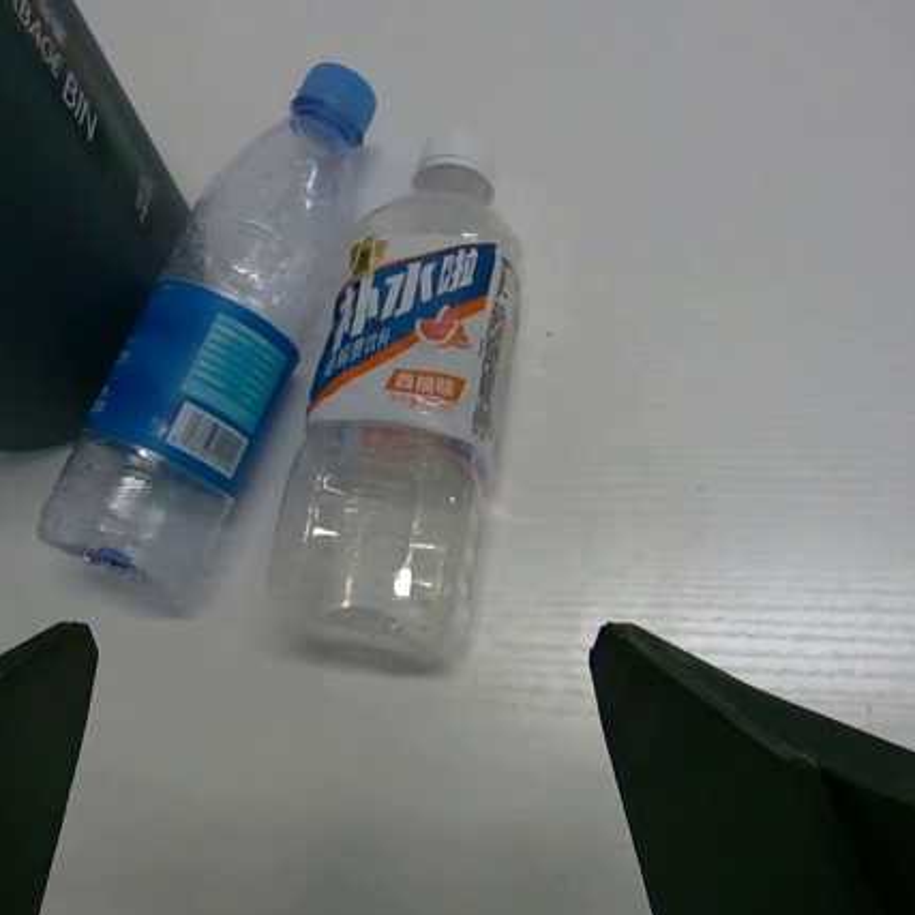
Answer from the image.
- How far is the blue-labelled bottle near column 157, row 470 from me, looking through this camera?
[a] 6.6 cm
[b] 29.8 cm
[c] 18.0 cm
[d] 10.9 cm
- b
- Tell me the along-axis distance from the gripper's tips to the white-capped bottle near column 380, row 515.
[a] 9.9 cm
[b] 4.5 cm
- a
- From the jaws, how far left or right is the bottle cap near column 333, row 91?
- 0.4 cm left
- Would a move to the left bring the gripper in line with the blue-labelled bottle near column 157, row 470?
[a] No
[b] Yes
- b
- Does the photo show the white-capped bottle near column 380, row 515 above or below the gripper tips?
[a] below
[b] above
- b
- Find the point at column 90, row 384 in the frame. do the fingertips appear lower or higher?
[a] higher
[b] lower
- b
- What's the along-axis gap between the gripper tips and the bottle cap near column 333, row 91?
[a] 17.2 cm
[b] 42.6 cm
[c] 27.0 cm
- c
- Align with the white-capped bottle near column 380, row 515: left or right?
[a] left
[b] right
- b
